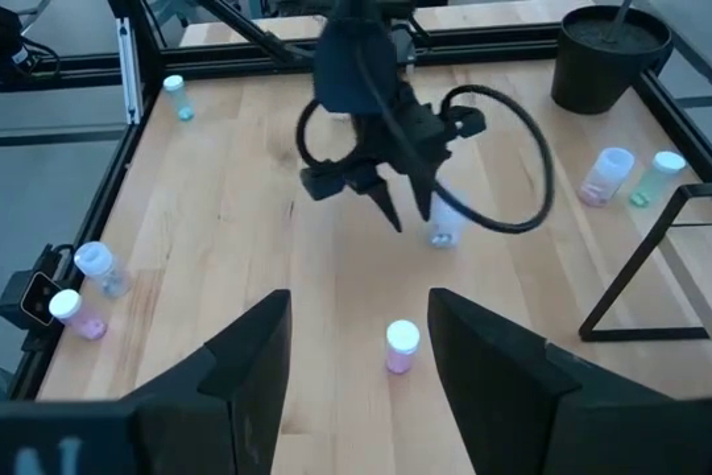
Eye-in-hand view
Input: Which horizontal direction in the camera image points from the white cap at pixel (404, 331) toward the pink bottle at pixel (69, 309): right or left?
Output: left
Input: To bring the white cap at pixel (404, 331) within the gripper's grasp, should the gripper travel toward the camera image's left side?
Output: no
